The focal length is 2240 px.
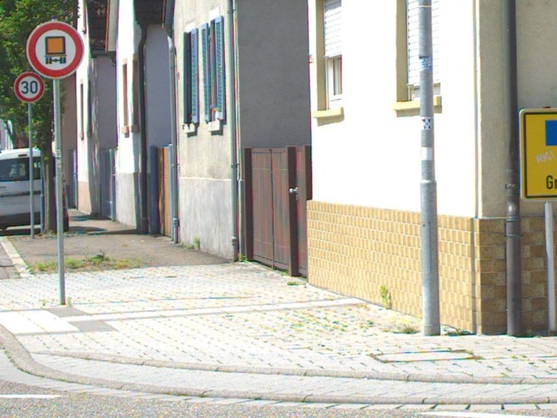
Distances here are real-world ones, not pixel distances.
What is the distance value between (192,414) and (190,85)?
3083cm

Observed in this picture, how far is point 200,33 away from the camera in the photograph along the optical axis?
123 feet

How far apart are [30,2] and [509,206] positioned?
2840 centimetres

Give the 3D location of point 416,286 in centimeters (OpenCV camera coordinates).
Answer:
(125, 70, 2036)

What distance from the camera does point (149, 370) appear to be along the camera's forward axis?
1622 centimetres

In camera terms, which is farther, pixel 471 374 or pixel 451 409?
pixel 471 374

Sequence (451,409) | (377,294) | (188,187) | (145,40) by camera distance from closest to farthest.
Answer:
(451,409) → (377,294) → (188,187) → (145,40)

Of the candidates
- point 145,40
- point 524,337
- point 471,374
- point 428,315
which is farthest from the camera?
point 145,40

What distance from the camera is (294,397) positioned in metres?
14.4

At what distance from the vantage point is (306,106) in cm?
3101

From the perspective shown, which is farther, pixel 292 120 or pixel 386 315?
pixel 292 120

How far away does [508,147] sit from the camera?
57.0 ft

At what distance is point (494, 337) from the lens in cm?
1740

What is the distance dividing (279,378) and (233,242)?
18615 mm

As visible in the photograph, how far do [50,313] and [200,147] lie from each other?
15.8 m

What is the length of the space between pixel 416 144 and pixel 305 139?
35.0 ft

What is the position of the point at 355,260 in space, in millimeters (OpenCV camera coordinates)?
(806, 543, 23512)

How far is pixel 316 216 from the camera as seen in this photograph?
88.4 ft

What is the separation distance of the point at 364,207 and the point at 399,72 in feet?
6.84

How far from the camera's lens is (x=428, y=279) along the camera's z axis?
19832mm

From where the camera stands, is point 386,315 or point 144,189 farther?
point 144,189

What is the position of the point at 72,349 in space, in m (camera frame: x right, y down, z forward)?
(-1.67, 1.13, 18.22)

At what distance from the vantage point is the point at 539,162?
17.2m
